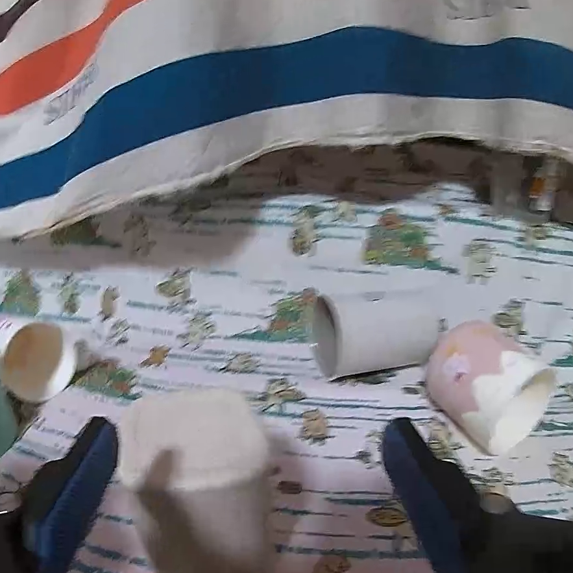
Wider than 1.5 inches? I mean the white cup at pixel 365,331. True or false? True.
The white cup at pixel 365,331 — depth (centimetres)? 33.6 centimetres.
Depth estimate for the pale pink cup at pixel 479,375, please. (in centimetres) 25.8 centimetres.
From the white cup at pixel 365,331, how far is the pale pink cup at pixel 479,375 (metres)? 0.109 metres.
